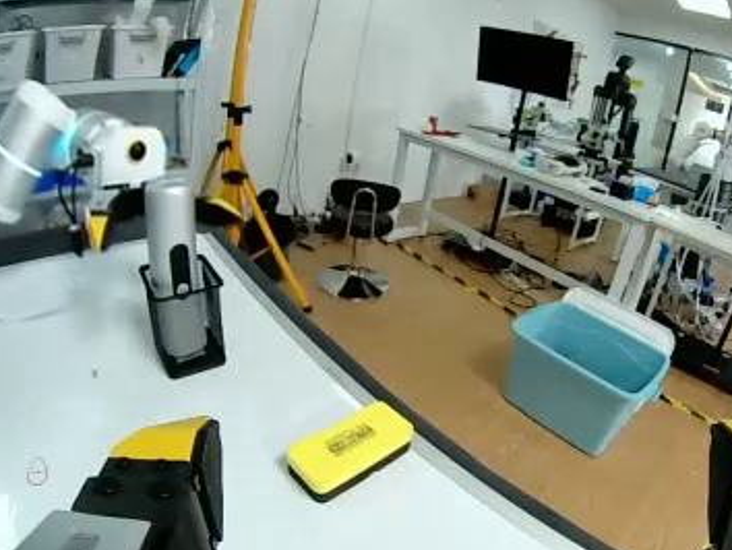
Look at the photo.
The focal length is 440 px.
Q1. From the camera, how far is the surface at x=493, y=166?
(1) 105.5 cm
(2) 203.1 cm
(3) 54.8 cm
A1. 2

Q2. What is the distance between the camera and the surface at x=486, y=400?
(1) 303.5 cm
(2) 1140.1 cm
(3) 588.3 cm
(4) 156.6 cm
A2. 4

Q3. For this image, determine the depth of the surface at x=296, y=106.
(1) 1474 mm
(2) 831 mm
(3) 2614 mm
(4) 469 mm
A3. 3

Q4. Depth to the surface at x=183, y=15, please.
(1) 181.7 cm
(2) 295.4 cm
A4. 1

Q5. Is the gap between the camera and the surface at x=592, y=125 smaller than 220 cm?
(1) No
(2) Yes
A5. 1

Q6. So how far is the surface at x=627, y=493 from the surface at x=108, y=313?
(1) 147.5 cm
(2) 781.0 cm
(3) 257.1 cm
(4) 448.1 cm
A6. 1

